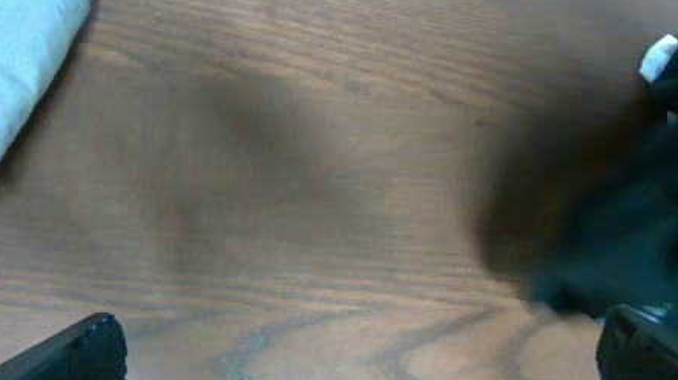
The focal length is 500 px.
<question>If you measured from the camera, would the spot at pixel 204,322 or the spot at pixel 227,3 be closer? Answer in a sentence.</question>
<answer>It's the spot at pixel 204,322.</answer>
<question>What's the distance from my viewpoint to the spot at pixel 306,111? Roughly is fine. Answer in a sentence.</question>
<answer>I'd estimate 41 centimeters.</answer>
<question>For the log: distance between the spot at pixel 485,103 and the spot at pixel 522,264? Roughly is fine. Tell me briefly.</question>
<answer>roughly 15 centimeters</answer>
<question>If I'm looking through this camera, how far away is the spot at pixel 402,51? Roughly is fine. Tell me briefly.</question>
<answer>Somewhere near 45 centimeters.</answer>
